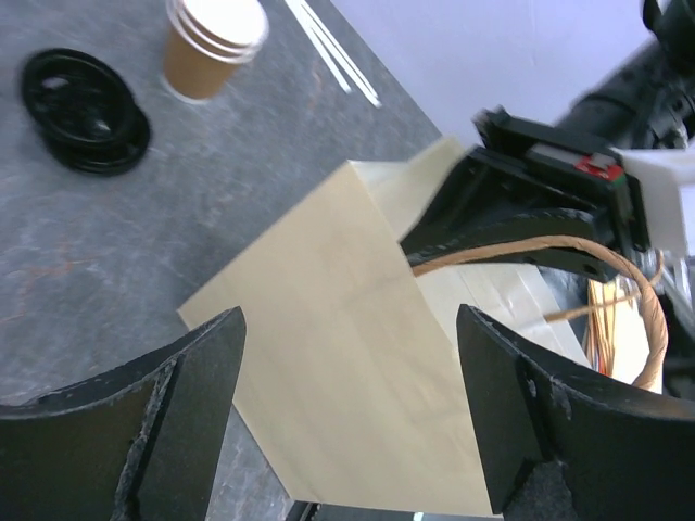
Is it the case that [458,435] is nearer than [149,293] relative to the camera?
Yes

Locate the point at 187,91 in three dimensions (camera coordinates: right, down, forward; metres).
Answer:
(-0.185, -0.190, 0.471)

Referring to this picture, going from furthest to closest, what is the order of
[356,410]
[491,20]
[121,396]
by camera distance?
1. [491,20]
2. [356,410]
3. [121,396]

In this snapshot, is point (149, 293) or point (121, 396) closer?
point (121, 396)

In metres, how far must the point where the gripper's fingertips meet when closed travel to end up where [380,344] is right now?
0.089

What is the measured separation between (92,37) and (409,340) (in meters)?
0.469

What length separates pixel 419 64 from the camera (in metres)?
0.781

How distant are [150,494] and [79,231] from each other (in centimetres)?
36.3

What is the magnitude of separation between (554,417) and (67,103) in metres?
0.445

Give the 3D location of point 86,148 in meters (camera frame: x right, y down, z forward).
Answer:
(-0.230, -0.098, 0.362)

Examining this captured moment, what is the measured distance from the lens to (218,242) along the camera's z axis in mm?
452

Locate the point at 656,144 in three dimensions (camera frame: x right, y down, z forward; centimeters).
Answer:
(15.0, -5.8, 20.8)

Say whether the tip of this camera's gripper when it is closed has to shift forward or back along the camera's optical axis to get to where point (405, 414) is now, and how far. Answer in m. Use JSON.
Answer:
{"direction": "forward", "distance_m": 0.093}

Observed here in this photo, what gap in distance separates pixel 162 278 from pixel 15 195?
0.134m

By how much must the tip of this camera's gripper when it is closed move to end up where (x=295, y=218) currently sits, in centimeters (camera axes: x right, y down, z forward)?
(-3.1, -4.3, 9.1)

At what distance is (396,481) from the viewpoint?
0.276 metres

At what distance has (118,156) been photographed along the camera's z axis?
1.267 feet

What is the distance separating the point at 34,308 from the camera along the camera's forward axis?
33.5 centimetres

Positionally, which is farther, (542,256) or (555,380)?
(542,256)

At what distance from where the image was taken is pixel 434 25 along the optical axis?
2.390 ft

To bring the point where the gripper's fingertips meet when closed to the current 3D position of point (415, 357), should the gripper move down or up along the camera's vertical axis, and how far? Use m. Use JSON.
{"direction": "down", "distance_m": 0.031}

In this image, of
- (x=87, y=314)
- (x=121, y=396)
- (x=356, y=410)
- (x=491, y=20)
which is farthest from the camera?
(x=491, y=20)

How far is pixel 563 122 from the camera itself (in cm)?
22.5

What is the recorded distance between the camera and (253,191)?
1.644ft

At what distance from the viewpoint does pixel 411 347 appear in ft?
0.725

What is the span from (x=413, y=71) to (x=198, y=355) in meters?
0.799

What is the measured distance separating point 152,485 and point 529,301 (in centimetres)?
27.8
